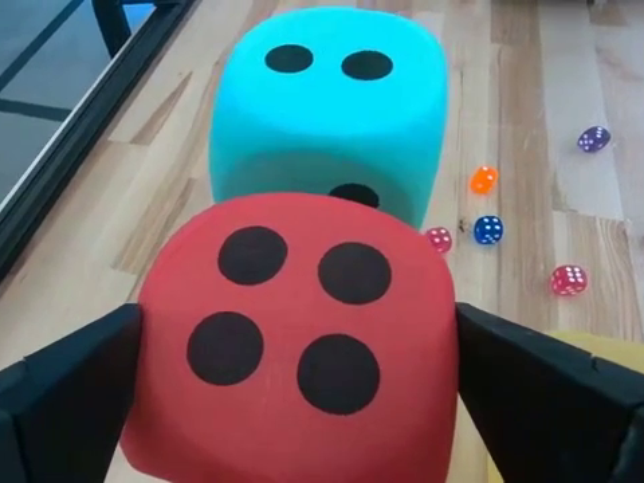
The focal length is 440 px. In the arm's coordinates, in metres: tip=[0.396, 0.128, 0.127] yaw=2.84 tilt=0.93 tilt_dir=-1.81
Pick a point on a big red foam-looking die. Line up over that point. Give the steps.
Big red foam-looking die: pixel (295, 352)
Spot straight below the gripper: (298, 321)
Gap right in the picture ≈ -0.001 m
Gap up in the picture ≈ -0.014 m
Picture right, in the arm's axes = (cos(yaw), sin(yaw)) = (cos(2.84), sin(2.84)) = (-0.955, 0.297)
Picture up, in the arm's axes = (-sin(yaw), cos(yaw)) = (-0.297, -0.955)
Move = gap right × picture right + gap up × picture up = -0.001 × (-0.955, 0.297) + (-0.014) × (-0.297, -0.955) = (0.005, 0.013) m
Goal = tip + move = (0.396, 0.128) + (0.005, 0.013) = (0.401, 0.141) m
Length of the move = √(0.005² + 0.013²) = 0.014 m
Lined up to begin with (within 0.02 m)? 0.014 < 0.02, so yes
